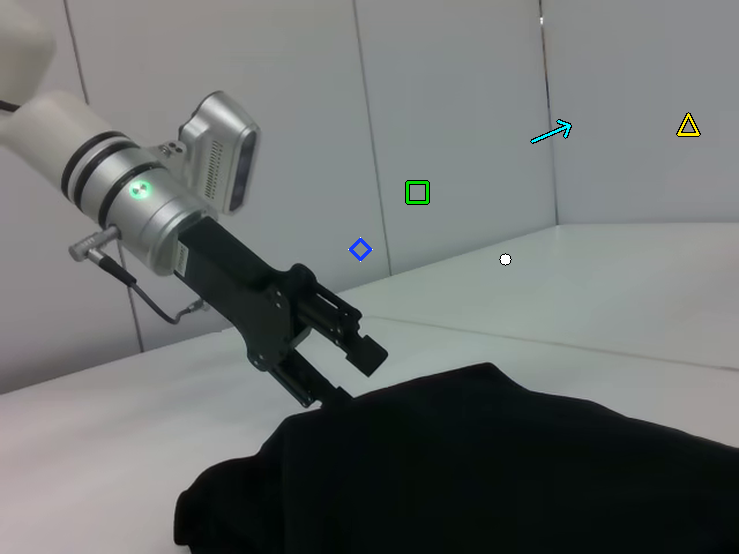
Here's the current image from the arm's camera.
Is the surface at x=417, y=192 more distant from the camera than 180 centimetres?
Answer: nope
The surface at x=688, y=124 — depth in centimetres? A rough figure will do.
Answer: It's about 109 centimetres away.
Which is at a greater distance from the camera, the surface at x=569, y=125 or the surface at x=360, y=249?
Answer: The surface at x=569, y=125, by depth.
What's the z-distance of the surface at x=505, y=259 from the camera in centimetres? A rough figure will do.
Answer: 108 centimetres.
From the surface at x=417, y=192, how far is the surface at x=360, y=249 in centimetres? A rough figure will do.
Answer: About 14 centimetres apart.
